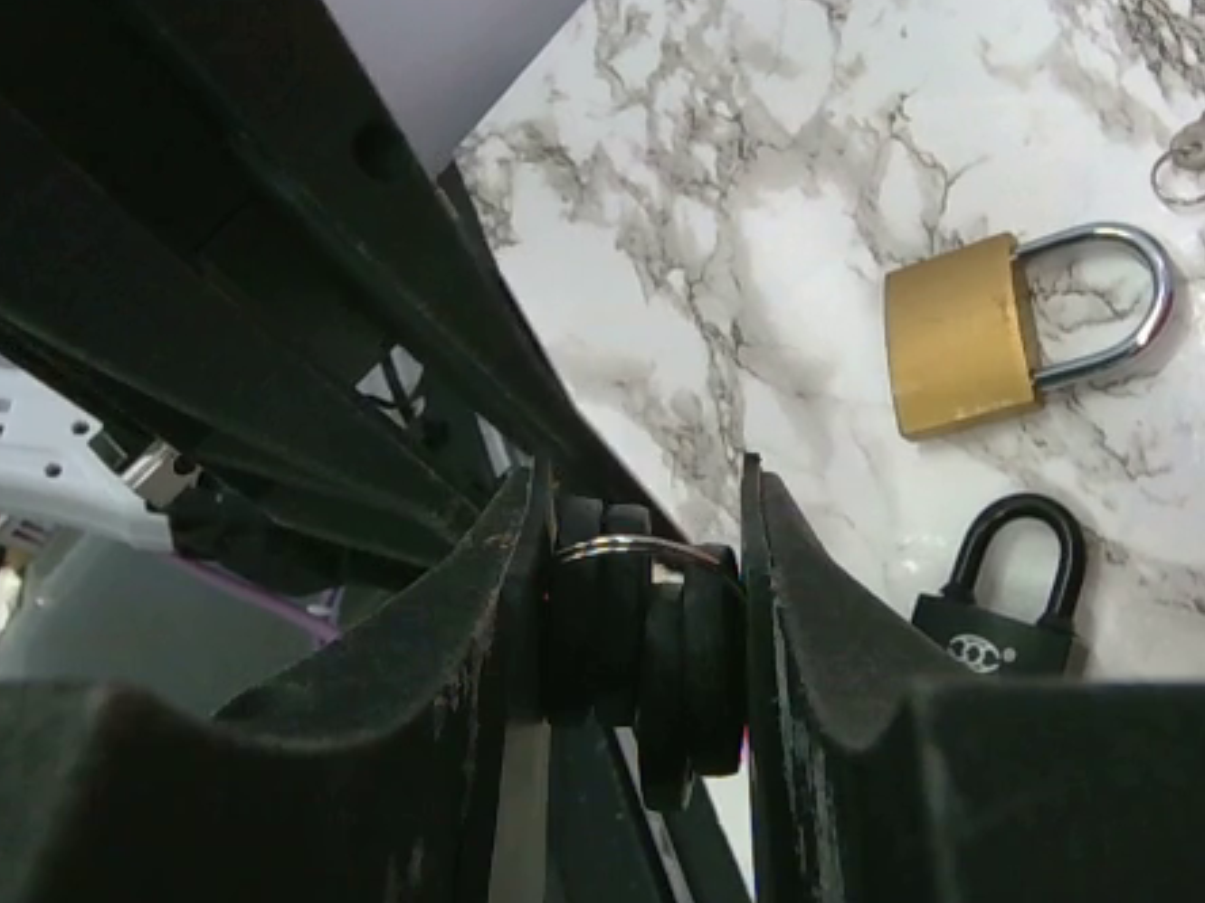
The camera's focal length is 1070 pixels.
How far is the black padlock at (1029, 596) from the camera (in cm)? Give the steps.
Actual size ≈ 4.3 cm
Opposite edges: (961, 549), (1072, 626)
Size in pixels = √((1072 - 961)² + (626 - 549)²) = 135 px
Distance from the camera = focal length · actual size / size in pixels = 1070 · 4.3 / 135 = 34.1 cm
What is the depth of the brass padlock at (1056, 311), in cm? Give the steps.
Actual size ≈ 9.8 cm
Opposite edges: (888, 355), (1175, 281)
Size in pixels = √((1175 - 888)² + (355 - 281)²) = 296 px
Distance from the camera = focal length · actual size / size in pixels = 1070 · 9.8 / 296 = 35.4 cm
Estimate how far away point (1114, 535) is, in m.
0.331
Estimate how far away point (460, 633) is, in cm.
8.8
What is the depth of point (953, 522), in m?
0.367
